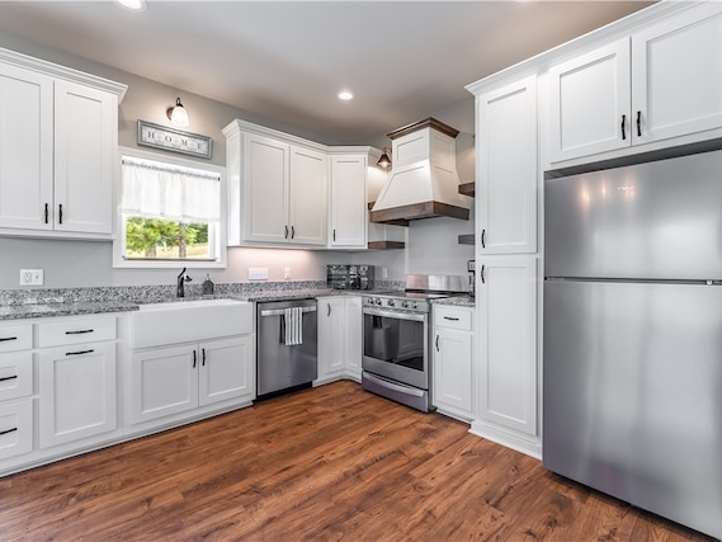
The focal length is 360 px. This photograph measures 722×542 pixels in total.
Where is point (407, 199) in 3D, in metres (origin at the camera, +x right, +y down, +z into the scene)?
(0.44, -0.67, 3.39)

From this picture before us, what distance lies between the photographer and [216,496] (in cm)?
193

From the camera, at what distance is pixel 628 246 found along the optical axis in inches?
70.2

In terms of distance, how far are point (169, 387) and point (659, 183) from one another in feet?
10.7

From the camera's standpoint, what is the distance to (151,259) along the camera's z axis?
320 cm

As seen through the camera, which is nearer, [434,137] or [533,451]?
[533,451]

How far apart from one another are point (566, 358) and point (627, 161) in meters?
1.16

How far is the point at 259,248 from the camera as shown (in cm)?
386

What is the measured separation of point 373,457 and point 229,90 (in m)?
3.33

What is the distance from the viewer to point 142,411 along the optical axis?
8.46 feet

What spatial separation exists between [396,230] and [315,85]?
1.70 meters

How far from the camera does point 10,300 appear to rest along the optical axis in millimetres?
2529

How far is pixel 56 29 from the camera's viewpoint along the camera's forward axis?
2.53 metres

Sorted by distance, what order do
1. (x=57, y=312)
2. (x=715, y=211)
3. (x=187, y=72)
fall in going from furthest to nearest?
(x=187, y=72) > (x=57, y=312) > (x=715, y=211)

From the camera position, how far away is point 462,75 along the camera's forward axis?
3142 mm

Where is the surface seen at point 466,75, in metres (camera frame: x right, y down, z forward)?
(0.91, -1.69, 3.14)

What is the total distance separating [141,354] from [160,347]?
0.13m

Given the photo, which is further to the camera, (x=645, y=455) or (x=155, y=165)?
(x=155, y=165)

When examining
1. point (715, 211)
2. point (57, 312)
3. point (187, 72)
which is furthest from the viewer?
point (187, 72)

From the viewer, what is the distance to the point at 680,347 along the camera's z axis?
5.39ft

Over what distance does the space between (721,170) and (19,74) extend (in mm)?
3870

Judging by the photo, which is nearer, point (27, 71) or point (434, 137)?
point (27, 71)

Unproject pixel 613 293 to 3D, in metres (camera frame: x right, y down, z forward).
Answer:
(1.28, 0.12, 1.83)
